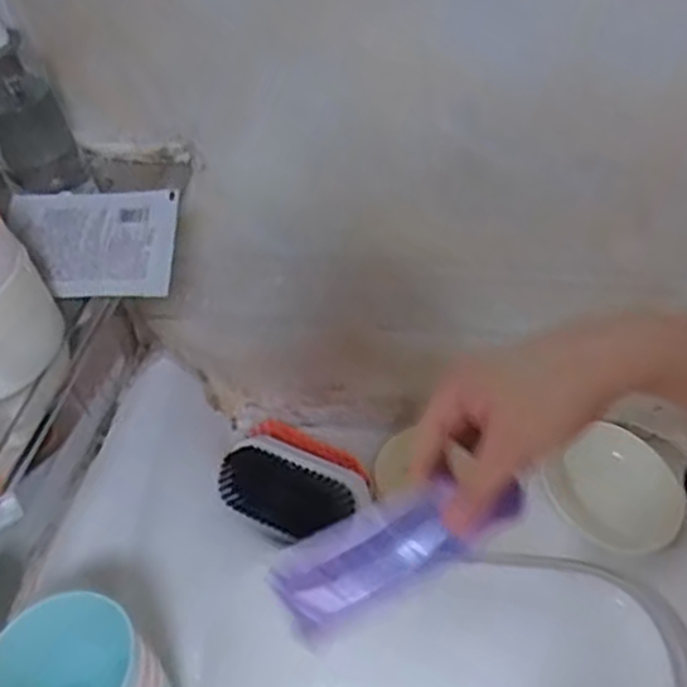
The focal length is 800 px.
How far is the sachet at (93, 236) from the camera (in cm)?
45.7
